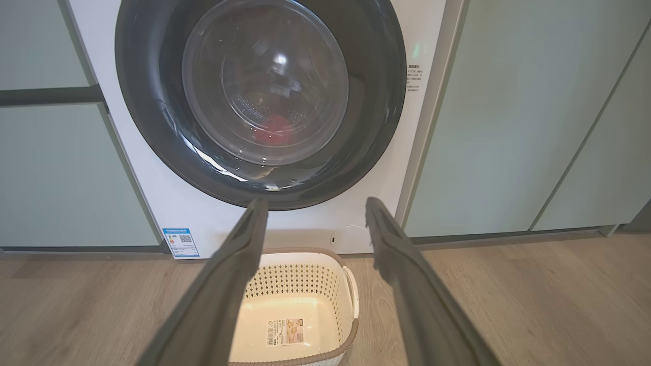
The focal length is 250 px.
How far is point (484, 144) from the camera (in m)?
0.553
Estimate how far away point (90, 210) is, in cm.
57.9
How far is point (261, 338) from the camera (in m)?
0.538
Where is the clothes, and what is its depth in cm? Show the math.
Location: (274, 129)
Endpoints: (262, 126), (293, 137)
Size in pixels = √((293 − 262)² + (137 − 126)²) = 33 px
Real size ≈ 6.6 cm
Depth = focal length × real size ÷ size in pixels = 250 × 6.6 ÷ 33 = 50.0 cm
